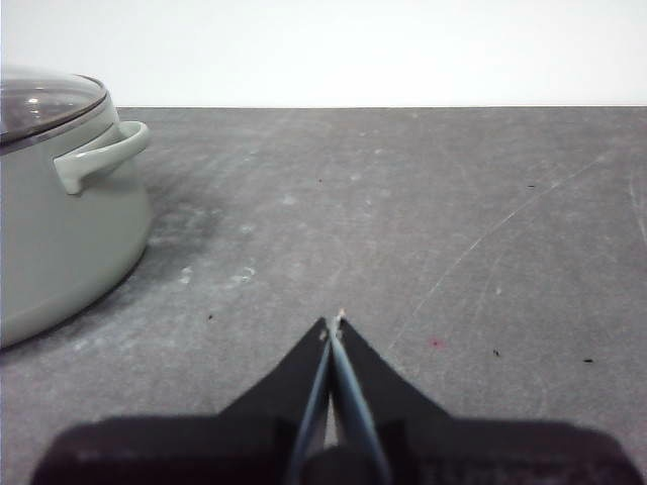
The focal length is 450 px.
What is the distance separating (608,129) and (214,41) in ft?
1.990

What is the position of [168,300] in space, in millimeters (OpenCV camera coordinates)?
(-124, 45, 348)

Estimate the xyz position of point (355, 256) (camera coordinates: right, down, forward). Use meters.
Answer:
(0.020, 0.013, 0.385)

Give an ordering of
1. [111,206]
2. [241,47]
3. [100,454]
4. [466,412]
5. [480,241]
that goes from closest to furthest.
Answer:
[100,454], [466,412], [111,206], [480,241], [241,47]

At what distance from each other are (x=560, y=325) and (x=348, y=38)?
0.572 metres

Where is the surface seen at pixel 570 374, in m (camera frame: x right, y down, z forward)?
(0.139, 0.078, 0.267)

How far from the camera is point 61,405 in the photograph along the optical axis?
0.269 meters

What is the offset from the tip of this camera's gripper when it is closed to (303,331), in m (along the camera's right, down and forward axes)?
(-0.019, 0.036, 0.176)

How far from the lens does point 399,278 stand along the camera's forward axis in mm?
355

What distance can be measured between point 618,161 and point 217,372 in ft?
1.589

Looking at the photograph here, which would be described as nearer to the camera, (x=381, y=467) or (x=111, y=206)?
(x=381, y=467)

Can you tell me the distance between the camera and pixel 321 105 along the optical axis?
0.781 metres

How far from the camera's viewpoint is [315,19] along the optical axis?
0.710 meters

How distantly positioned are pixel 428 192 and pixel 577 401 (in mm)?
269

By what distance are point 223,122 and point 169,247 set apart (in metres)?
0.373

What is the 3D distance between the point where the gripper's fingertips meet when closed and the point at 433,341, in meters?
0.180

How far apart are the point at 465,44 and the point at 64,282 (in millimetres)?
629

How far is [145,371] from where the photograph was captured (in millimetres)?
288

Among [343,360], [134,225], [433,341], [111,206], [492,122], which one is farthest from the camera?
[492,122]

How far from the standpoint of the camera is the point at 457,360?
281 millimetres

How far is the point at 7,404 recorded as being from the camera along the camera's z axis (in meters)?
0.271

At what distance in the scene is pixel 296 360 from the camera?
100 millimetres

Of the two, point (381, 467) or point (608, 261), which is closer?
point (381, 467)

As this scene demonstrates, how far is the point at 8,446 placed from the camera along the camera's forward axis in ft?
0.808

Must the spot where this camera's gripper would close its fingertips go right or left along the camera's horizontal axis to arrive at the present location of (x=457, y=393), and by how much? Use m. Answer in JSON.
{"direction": "right", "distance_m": 0.072}

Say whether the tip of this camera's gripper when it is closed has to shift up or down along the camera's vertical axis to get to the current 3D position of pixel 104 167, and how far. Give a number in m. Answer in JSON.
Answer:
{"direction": "up", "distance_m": 0.072}

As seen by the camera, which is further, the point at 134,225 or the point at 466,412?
the point at 134,225
